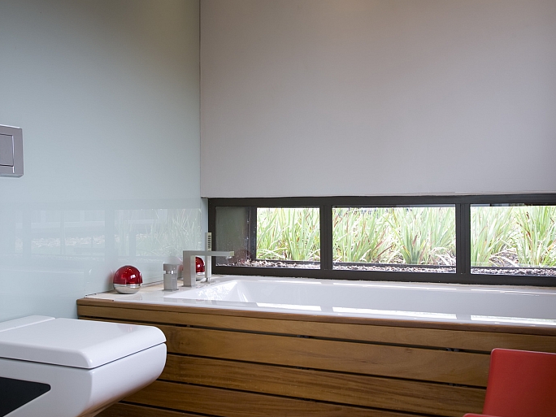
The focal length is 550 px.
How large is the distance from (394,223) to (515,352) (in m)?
1.74

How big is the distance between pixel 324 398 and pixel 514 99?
5.89ft

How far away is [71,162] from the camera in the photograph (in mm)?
2461

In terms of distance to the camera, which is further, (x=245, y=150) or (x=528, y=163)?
(x=245, y=150)

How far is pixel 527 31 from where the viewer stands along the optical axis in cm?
280

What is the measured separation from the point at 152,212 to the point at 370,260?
1.28 meters

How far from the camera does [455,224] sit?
3.01 m

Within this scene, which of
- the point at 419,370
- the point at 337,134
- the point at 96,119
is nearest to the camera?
the point at 419,370

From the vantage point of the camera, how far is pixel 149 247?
3.01 m

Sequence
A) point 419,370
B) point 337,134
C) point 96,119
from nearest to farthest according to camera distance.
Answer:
point 419,370 → point 96,119 → point 337,134

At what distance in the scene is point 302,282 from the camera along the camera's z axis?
306cm

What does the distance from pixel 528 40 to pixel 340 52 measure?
38.3 inches

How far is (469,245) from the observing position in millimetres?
2979

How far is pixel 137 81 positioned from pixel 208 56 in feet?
2.34

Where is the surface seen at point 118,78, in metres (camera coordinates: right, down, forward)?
(-0.81, -0.66, 2.78)

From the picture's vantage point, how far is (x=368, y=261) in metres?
3.21

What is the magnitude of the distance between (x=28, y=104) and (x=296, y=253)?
5.76 ft

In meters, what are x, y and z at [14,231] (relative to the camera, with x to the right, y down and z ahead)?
(-1.05, 0.09, 2.16)

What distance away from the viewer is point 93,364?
5.31ft

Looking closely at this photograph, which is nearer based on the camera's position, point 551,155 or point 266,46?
point 551,155

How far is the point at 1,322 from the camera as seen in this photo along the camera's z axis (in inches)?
81.6

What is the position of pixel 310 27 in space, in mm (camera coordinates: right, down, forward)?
(188, -1066, 3245)
